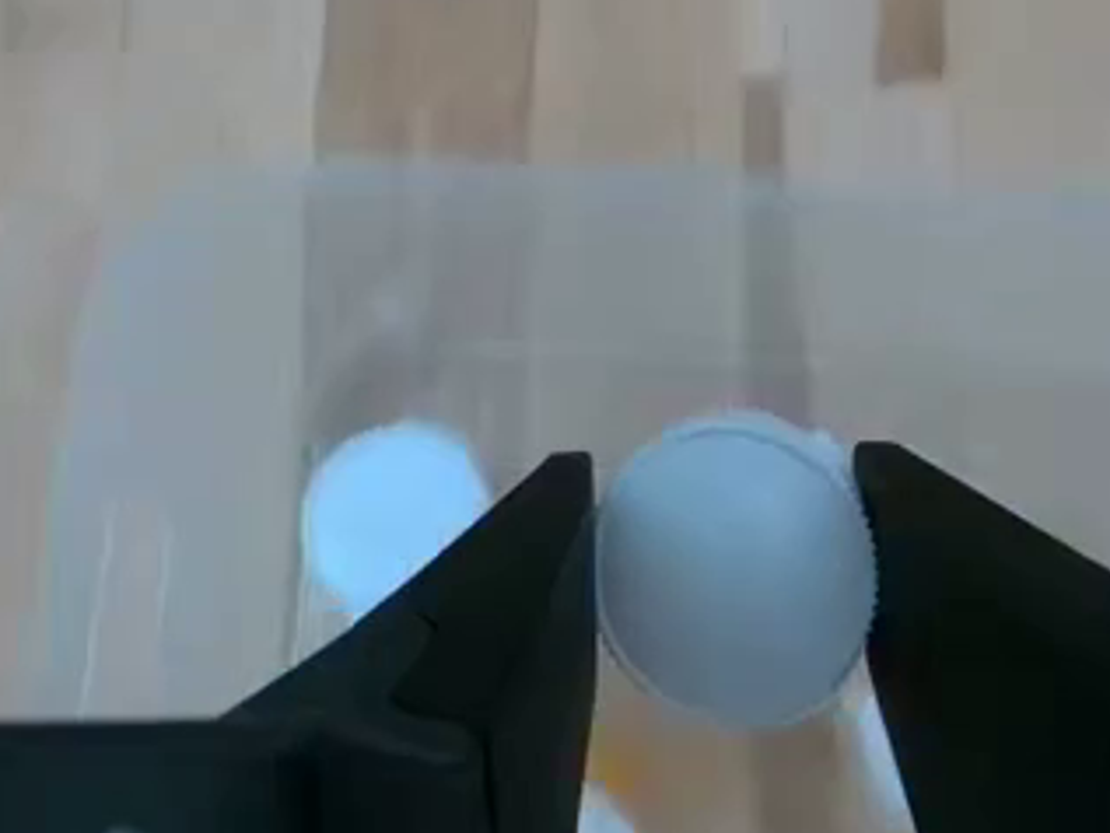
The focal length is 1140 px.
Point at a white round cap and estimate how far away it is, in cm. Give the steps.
Location: (733, 533)
Opposite edges: (735, 414), (735, 722)
Size in pixels = 722 − 414 = 308 px
Physical size ≈ 2.6 cm
Depth = focal length × physical size / size in pixels = 1140 × 2.6 / 308 = 9.6 cm
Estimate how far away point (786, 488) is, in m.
0.10
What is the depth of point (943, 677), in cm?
8.2
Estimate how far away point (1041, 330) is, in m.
0.23
